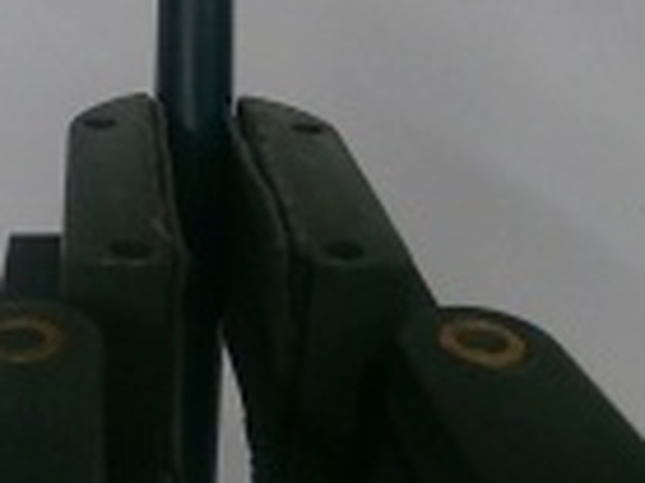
What's the distance from my viewpoint to the point at (624, 341)?
1. 13.9 inches
2. 7.3 inches
2.
Is the point at (522, 248) in excess of 20 inches from the lens?
1. No
2. Yes
1.
Depth to the point at (484, 248), please.
1. 4.3 inches
2. 7.2 inches
2.
what is distance between the point at (600, 257) and the point at (522, 248)
Measure in inches.
0.5 inches
